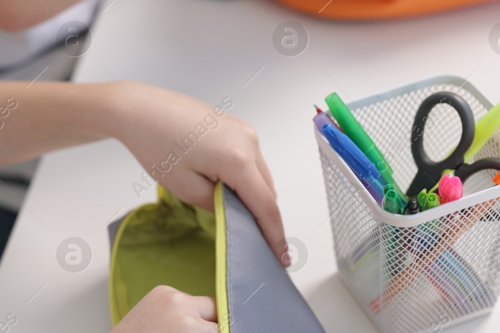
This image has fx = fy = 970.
[request] To grasp the blue pen at (355, 161), what opening width is needed? I need it in mm.
[reply] 8 millimeters.
[request] What's the depth to the mesh pencil holder at (429, 239)? I need it in mm.
[reply] 395 millimeters.
[request] how far apart the green marker at (360, 138) and the mesh pencil holder at (429, 239)
I need it in mm.
[reply] 51 millimeters.
